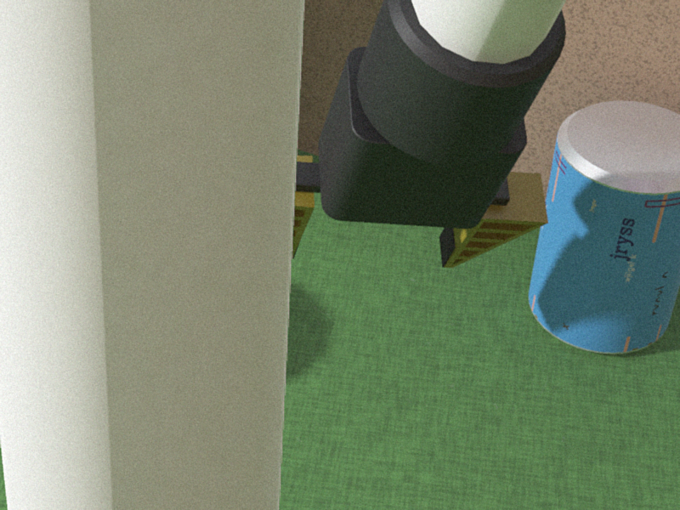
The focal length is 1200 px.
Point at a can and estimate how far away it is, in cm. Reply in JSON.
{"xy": [610, 229], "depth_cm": 55.9}
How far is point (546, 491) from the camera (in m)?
0.544
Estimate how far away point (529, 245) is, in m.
0.678
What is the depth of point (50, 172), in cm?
15.8
